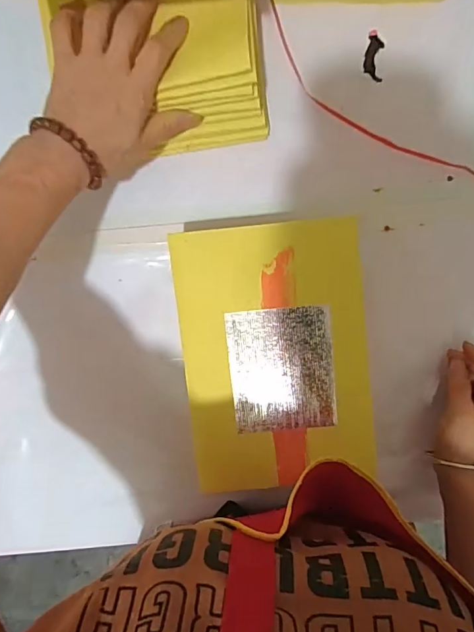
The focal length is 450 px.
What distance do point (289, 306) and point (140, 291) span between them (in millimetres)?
165

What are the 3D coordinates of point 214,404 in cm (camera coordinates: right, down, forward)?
(-1.9, 8.1, 38.6)

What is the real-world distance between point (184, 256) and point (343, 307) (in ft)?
0.457

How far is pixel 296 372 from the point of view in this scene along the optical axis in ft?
1.261

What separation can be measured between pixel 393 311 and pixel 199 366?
21.1 cm

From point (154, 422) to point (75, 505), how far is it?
162 millimetres

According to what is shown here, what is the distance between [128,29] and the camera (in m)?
0.363

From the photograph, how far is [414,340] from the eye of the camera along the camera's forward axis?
1.474ft

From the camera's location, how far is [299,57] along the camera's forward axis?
44.2cm

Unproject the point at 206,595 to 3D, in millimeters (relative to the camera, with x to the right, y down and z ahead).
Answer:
(-14, 133, 196)

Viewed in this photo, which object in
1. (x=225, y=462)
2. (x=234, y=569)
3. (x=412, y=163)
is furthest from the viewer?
(x=412, y=163)

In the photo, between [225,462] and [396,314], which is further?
[396,314]

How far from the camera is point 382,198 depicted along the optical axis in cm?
44.1

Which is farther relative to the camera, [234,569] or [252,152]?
[252,152]

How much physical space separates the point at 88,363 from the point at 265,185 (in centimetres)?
24.8

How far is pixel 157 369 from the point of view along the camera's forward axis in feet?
1.545

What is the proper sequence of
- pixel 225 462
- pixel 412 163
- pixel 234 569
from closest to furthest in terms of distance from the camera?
pixel 234 569 < pixel 225 462 < pixel 412 163

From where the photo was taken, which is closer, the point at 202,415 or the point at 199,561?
the point at 199,561

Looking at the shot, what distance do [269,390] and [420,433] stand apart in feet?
0.576

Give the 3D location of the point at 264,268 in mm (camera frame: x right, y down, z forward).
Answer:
(24, -36, 385)

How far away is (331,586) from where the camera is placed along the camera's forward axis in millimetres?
208

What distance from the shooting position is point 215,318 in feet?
1.277

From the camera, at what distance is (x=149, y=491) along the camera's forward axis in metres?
0.455
